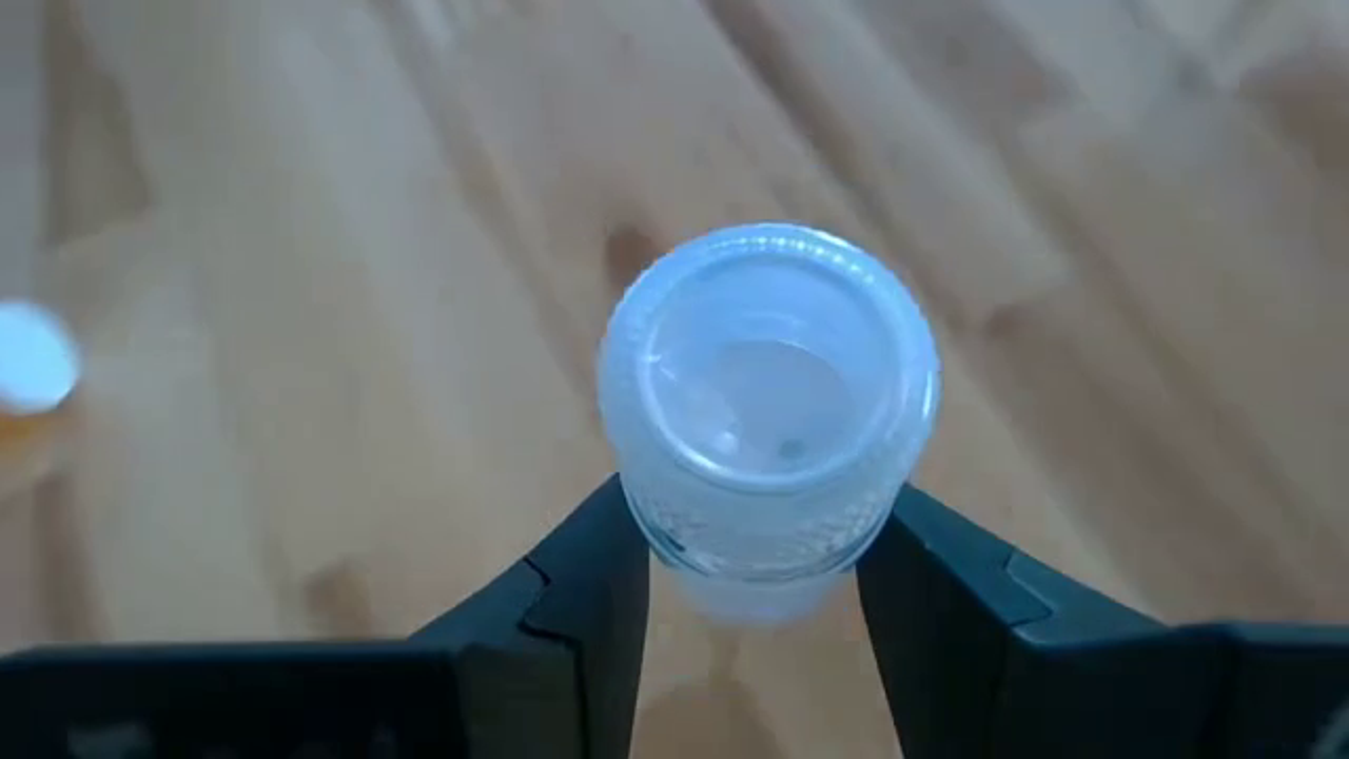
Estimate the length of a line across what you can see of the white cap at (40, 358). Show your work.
Actual span ≈ 2.7 cm
Opposite edges: (40, 306), (40, 412)
Apparent span = 412 - 306 = 106 px
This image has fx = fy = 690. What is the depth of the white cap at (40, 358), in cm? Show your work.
Distance = focal length * actual span / apparent span = 690 * 2.7 / 106 = 17.6 cm
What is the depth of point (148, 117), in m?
0.218
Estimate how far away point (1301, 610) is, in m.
0.161
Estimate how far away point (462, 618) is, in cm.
6.2
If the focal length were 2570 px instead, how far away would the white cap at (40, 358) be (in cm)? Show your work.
Distance = focal length * actual span / apparent span = 2570 * 2.7 / 106 = 65.5 cm
